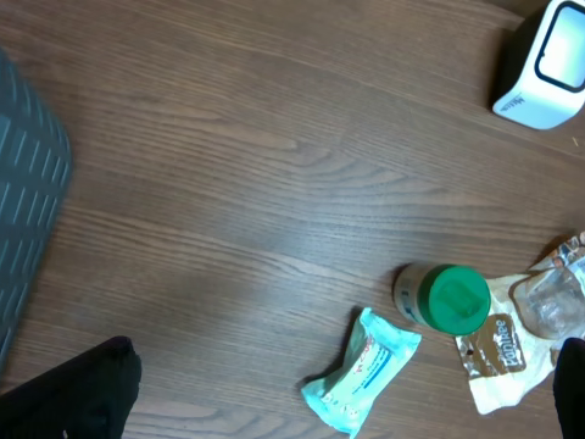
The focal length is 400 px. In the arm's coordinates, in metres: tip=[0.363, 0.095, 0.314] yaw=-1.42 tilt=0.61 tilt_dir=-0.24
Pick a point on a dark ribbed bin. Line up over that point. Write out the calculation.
Dark ribbed bin: pixel (6, 166)
Where the gripper would land: (250, 284)
Error right in the picture ≈ -0.163 m
Error up in the picture ≈ 0.082 m
Picture right, in the arm's axes = (cos(yaw), sin(yaw)) = (cos(-1.42), sin(-1.42)) = (0.150, -0.989)
Picture up, in the arm's axes = (-sin(yaw), cos(yaw)) = (0.989, 0.150)
Move = error right · picture right + error up · picture up = -0.163 · (0.150, -0.989) + 0.082 · (0.989, 0.150) = (0.057, 0.174) m
Target = tip + move = (0.363, 0.095) + (0.057, 0.174) = (0.420, 0.269) m
Distance to move = √(0.057² + 0.174²) = 0.183 m
Lined up to begin with (within 0.02 m)? 0.183 ≥ 0.02, so no
